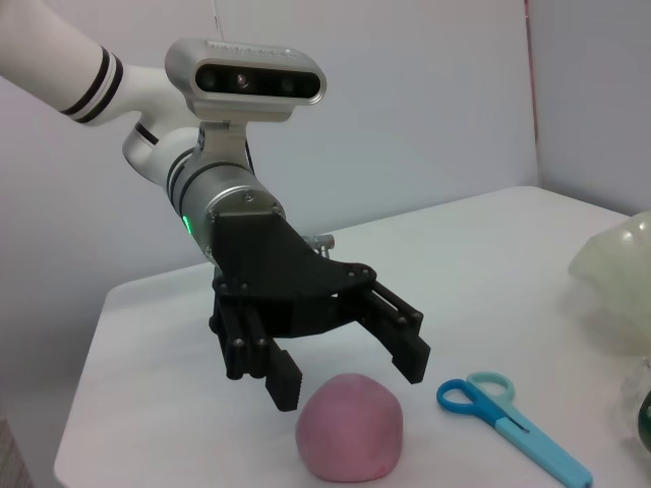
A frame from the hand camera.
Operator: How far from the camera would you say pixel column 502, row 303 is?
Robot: Estimated at 0.550 meters.
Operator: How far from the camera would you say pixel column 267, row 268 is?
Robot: Estimated at 0.324 meters.
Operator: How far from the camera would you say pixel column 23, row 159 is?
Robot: Estimated at 0.741 meters.
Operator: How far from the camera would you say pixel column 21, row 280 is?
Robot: Estimated at 0.781 meters.
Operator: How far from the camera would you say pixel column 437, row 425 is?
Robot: Estimated at 0.400 meters.
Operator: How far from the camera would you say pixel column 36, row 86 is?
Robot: Estimated at 0.422 meters.
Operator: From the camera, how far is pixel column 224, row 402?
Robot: 0.472 meters.
